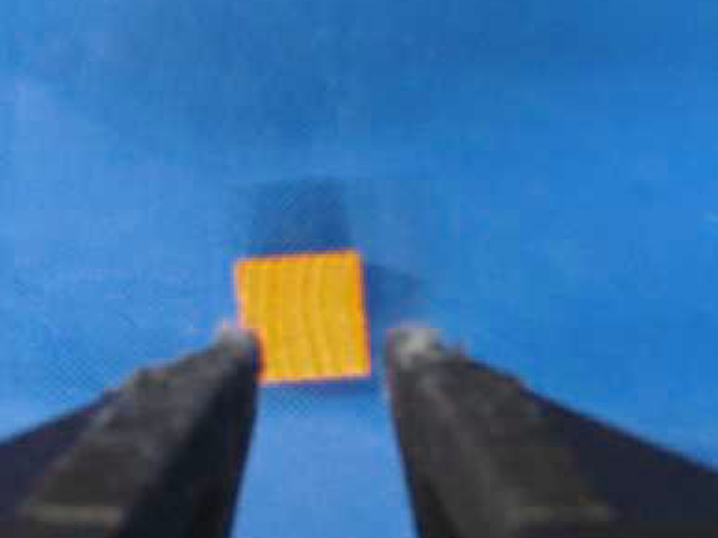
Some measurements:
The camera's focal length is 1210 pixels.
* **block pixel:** (x=301, y=316)
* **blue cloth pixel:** (x=639, y=169)
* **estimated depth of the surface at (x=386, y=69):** 26.6cm.
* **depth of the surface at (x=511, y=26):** 26.7cm.
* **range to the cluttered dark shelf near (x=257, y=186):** Not visible.
